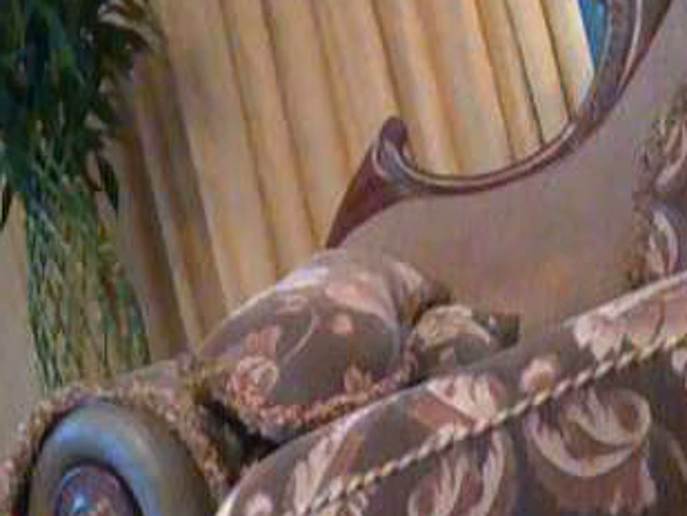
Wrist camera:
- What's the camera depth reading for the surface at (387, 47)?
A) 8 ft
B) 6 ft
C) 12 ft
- A
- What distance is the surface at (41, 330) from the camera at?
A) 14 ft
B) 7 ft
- B
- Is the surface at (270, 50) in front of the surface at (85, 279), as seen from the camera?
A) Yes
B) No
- B
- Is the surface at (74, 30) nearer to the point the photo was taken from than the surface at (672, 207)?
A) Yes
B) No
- B
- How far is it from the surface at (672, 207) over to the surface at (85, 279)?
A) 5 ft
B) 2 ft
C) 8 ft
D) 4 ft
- A
